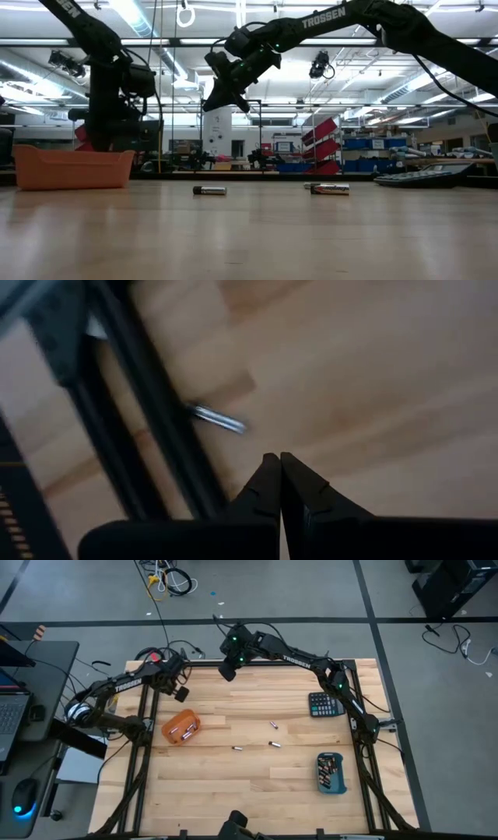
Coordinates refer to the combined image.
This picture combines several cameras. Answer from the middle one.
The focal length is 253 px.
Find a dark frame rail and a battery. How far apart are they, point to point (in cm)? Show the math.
Dark frame rail: at (148, 404), depth ~ 16.6 cm
Battery: at (219, 420), depth ~ 16.7 cm
Offset in the image plane ~ 4.9 cm
Depth offset = 16.7 - 16.6 = 0.1 cm
Distance = sqrt(offset in the image plane**2 + depth offset**2) = sqrt(4.9**2 + 0.1**2) = 4.9 cm
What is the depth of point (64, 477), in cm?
23.1
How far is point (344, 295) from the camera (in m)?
0.139
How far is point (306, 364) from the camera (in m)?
0.151
